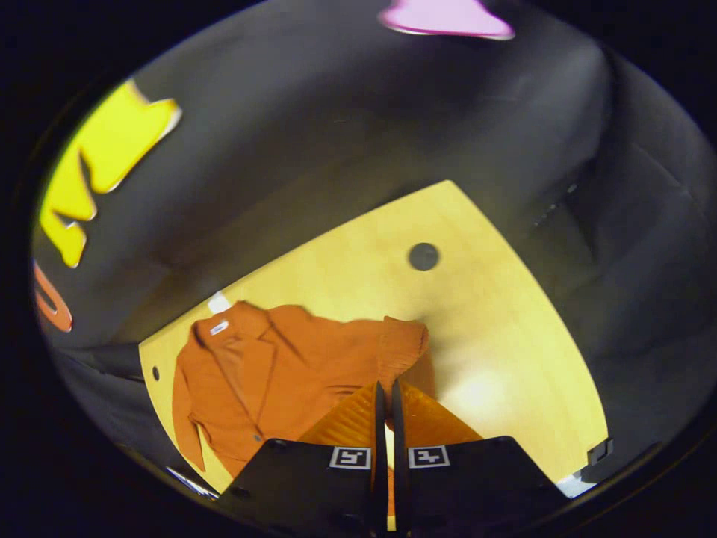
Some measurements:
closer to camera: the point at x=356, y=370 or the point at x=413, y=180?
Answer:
The nearer one is the point at x=356, y=370.
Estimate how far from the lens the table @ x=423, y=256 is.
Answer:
389 millimeters or so.
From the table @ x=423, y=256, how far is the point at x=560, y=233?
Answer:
Somewhere around 558 millimeters.
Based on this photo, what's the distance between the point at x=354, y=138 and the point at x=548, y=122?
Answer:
That's roughly 399 millimeters.
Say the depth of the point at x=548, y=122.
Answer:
Its depth is about 274 millimeters.
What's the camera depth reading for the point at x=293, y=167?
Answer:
The point at x=293, y=167 sits about 305 millimeters away.
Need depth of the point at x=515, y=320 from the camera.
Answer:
Somewhere near 291 millimeters.
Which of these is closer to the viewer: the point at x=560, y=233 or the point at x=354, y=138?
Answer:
Looks like the point at x=354, y=138.
